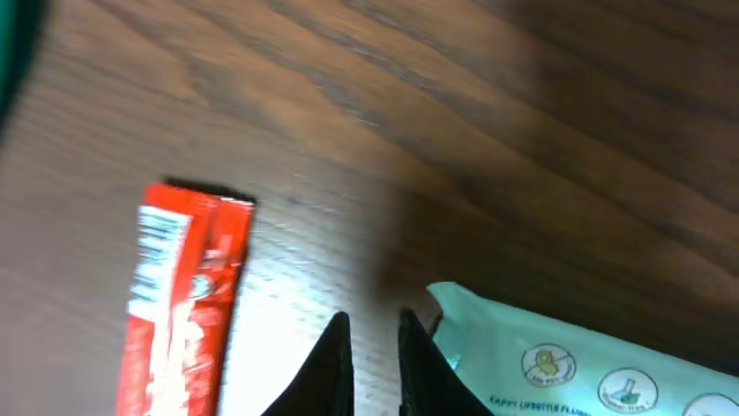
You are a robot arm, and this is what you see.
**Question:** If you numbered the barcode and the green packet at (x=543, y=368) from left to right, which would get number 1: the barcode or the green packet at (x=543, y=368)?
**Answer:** the barcode

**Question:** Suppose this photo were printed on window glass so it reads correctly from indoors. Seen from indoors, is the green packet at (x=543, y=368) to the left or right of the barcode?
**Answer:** right

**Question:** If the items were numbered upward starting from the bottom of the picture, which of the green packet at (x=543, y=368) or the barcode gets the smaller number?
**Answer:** the green packet

